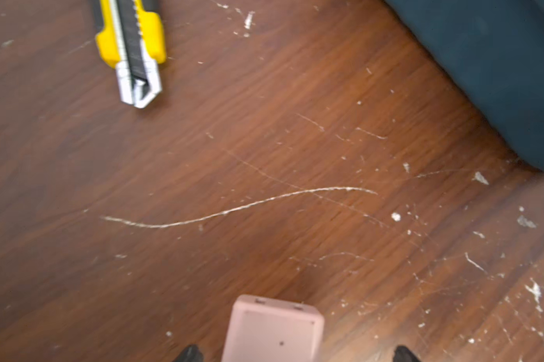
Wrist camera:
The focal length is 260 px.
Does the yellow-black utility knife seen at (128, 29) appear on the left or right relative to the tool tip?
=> left
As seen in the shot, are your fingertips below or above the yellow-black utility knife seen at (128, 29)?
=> below
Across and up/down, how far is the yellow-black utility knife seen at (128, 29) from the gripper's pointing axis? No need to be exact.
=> left by 8 centimetres; up by 10 centimetres
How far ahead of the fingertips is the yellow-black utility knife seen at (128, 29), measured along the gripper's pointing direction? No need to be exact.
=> approximately 9 centimetres
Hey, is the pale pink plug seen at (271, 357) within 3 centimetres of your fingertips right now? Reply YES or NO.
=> YES
